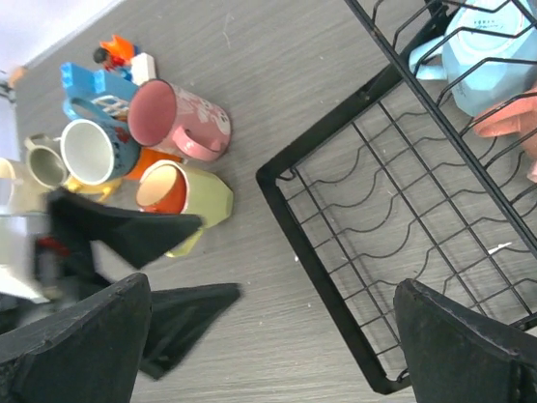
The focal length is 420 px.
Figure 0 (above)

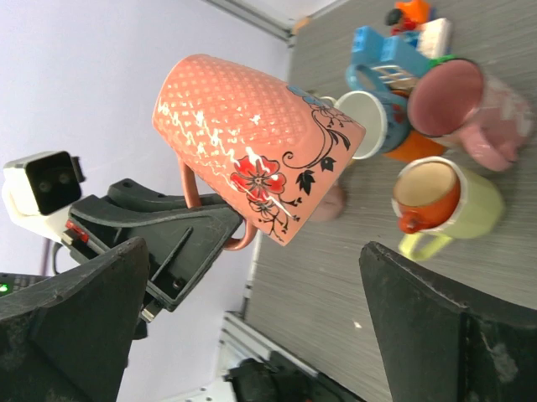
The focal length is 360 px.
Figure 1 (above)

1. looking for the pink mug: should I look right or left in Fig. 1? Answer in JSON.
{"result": "right"}
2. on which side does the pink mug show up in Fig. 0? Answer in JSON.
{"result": "left"}
